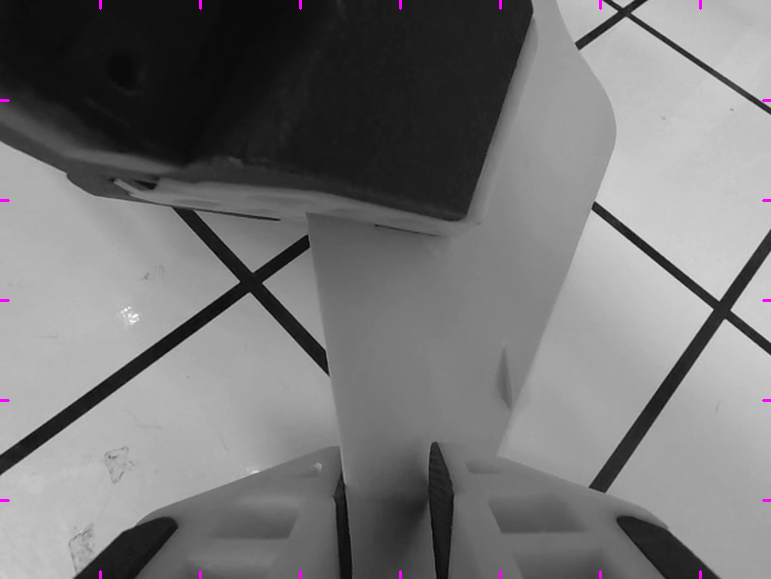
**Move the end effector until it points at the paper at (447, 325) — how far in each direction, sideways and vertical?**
Right by 0.6 inches and up by 0.3 inches

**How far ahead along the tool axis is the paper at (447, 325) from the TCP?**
1.7 inches

